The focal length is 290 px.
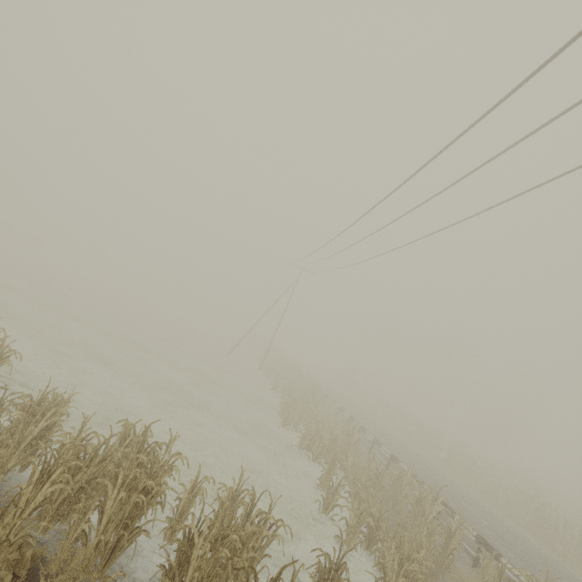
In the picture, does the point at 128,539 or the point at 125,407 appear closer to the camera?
the point at 128,539

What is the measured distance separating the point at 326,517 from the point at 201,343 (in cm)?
2721

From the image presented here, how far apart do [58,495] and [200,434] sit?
7.71 m

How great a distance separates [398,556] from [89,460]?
23.6ft

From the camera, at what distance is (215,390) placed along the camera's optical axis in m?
19.2

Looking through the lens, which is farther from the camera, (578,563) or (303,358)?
(303,358)

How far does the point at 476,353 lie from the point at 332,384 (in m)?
31.3

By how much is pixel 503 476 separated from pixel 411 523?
27507 millimetres

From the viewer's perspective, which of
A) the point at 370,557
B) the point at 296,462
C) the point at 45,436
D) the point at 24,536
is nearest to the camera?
the point at 24,536

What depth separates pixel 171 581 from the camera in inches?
183

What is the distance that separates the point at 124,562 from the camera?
5.27m

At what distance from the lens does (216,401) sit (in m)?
17.3

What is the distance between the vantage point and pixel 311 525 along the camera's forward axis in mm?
9656

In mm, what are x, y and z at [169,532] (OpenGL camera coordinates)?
(-2487, -4946, -5961)

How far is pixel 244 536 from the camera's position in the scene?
17.1 feet

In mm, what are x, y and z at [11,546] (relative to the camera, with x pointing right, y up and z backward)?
(-3979, -3642, -4141)

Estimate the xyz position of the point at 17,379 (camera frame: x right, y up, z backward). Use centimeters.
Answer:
(-916, -297, -976)

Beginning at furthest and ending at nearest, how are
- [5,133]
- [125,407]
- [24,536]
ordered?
1. [5,133]
2. [125,407]
3. [24,536]

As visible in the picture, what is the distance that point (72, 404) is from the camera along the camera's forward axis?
32.7 ft

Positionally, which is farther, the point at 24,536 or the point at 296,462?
the point at 296,462

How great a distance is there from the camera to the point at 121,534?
190 inches

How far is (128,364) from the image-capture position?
55.1ft
